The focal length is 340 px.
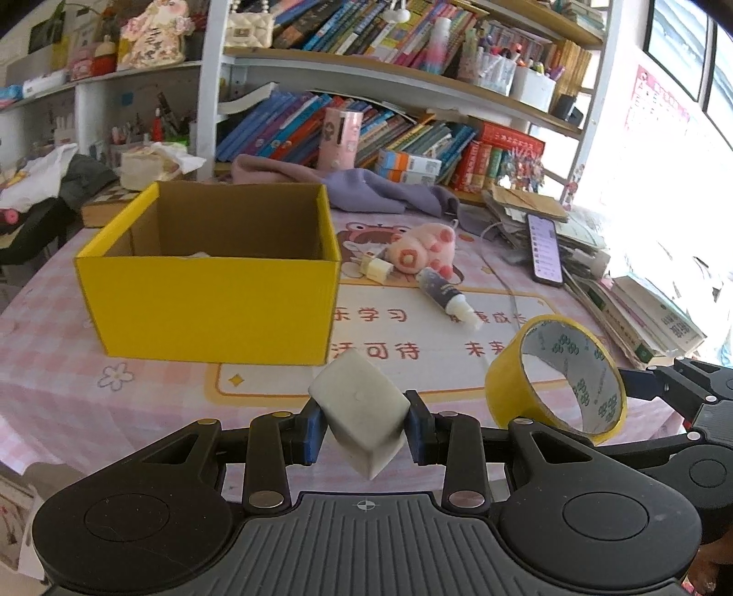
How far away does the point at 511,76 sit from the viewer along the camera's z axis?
591 millimetres

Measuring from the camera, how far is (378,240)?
58.7cm

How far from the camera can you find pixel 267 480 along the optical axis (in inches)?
2.59

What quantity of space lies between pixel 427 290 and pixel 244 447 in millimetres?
390

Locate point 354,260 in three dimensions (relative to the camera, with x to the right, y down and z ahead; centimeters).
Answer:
(-2.1, -8.5, 51.4)

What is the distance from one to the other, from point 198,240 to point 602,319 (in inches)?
26.25

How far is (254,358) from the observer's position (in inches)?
12.16

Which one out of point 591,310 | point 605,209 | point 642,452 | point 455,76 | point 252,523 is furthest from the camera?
point 605,209

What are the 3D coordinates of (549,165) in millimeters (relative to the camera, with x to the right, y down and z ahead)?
(547, -456, 854)

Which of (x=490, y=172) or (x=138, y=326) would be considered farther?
(x=490, y=172)

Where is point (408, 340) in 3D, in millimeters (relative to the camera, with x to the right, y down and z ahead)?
(46, 27, 386)

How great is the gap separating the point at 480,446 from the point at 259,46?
0.777 metres

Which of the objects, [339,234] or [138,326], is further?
[339,234]

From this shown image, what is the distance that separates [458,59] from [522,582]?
925mm

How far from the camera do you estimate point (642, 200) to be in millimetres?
1089

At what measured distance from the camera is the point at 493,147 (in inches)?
32.81

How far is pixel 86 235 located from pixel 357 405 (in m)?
0.620

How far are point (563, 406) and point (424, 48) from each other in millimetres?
782

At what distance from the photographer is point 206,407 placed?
265mm

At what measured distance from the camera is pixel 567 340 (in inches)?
7.98

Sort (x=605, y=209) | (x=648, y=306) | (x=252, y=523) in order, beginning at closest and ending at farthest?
(x=252, y=523), (x=648, y=306), (x=605, y=209)

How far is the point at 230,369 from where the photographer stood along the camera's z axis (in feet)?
0.995

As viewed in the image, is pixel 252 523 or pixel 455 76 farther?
pixel 455 76
